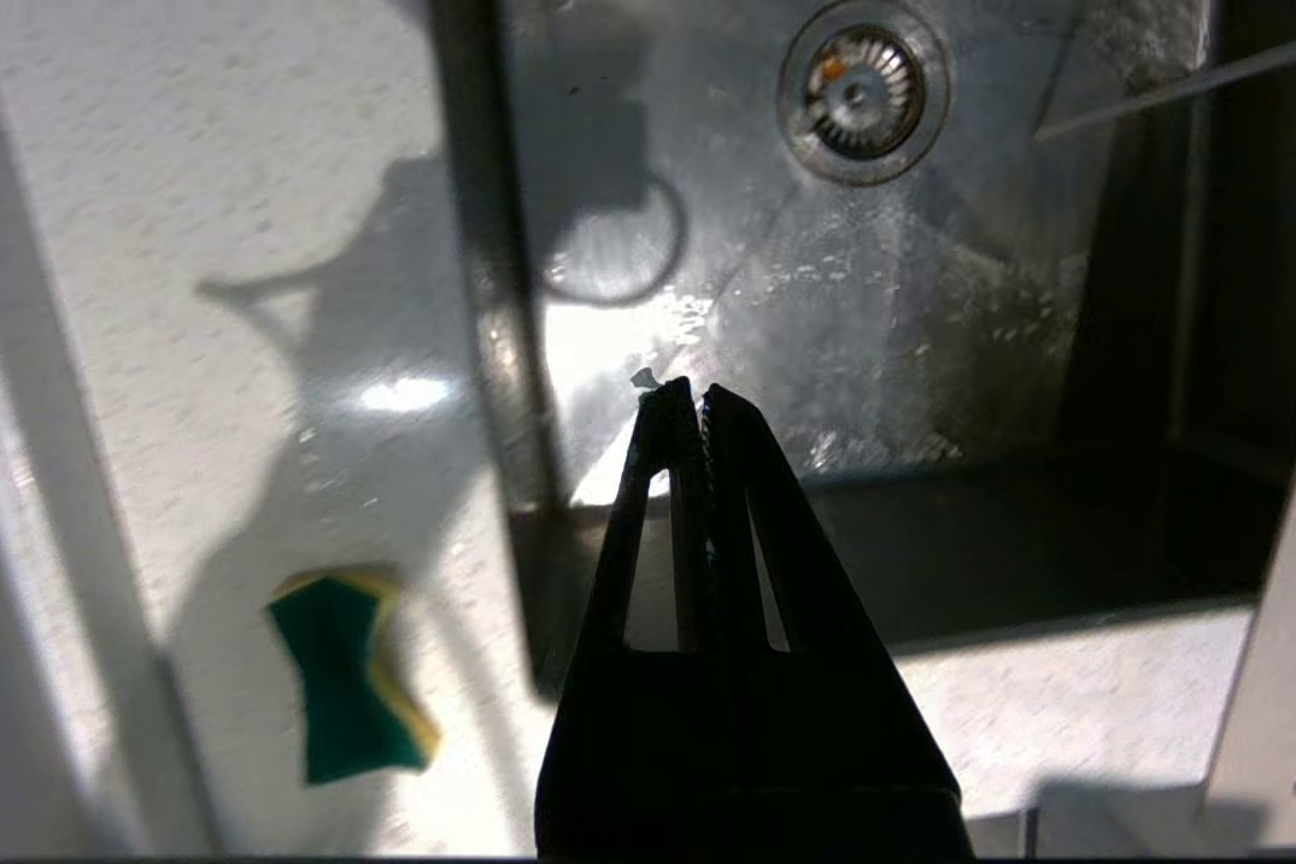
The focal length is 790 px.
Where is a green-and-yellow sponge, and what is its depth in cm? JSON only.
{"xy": [370, 727], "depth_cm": 33.3}
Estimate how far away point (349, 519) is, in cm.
33.1
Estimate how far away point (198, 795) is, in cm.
35.5
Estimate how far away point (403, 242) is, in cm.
30.4
